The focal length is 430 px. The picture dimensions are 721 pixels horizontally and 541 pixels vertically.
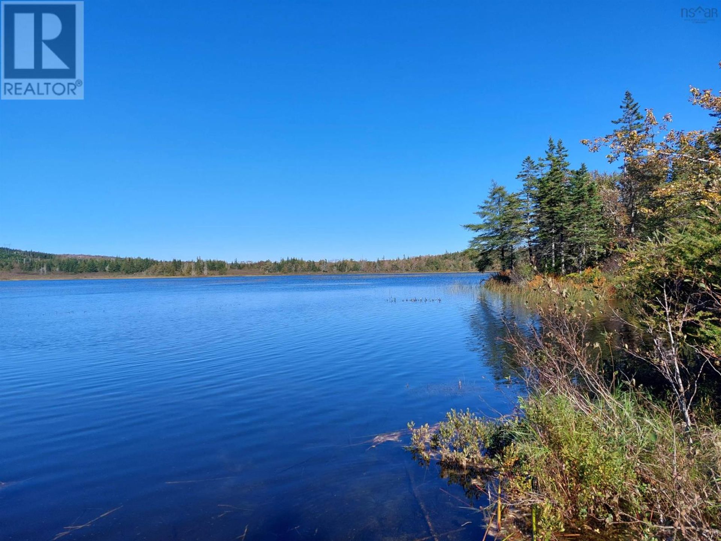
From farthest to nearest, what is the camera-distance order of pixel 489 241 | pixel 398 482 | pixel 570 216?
pixel 489 241 → pixel 570 216 → pixel 398 482

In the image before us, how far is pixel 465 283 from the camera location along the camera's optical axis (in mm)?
63938

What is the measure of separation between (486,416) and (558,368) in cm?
348

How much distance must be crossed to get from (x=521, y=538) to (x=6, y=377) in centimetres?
1669

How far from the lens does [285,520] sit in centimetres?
579

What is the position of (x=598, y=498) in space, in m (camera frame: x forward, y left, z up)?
(4.80, -2.69, -2.57)

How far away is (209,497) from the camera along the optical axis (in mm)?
6422

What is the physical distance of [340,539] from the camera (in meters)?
5.36

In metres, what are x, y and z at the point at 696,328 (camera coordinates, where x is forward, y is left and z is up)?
(7.39, -5.84, -1.00)

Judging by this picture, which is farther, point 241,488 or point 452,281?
point 452,281

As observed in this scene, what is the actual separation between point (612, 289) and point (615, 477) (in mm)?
28560

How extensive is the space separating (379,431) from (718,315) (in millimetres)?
6512

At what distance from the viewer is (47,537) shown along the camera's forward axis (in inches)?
219

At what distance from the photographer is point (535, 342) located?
1553cm

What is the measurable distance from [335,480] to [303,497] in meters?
0.65

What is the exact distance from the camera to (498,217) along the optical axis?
5241cm

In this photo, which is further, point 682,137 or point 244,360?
point 244,360

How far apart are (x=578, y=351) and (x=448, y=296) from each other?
123 feet

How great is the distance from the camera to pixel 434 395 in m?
11.1

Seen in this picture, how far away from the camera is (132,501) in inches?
252

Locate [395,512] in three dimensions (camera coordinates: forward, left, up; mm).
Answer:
(5883, -481, -3349)

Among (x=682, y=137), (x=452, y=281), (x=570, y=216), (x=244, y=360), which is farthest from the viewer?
(x=452, y=281)

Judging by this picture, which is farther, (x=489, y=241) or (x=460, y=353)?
(x=489, y=241)
